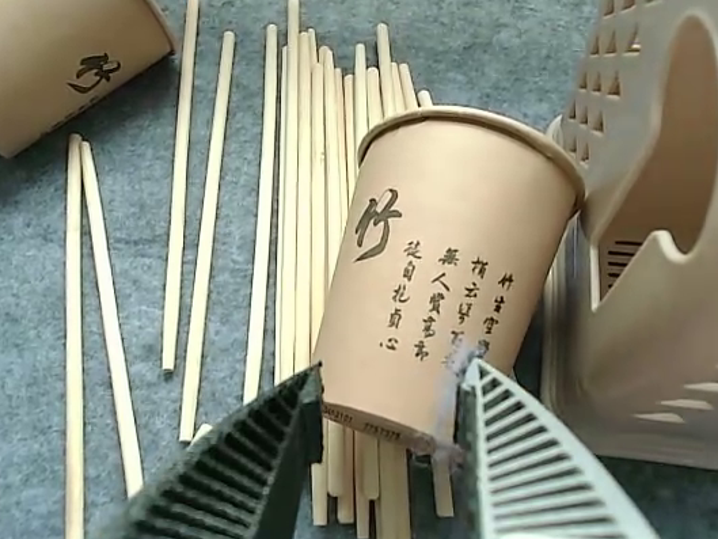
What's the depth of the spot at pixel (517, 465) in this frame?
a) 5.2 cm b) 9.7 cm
b

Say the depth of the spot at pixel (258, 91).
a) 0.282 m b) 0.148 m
a

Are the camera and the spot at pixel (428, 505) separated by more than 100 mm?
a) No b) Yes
b

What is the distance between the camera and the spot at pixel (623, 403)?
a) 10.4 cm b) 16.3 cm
b

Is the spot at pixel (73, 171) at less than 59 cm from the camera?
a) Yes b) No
a

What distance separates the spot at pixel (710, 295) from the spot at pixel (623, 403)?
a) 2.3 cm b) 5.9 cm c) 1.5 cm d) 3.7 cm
b

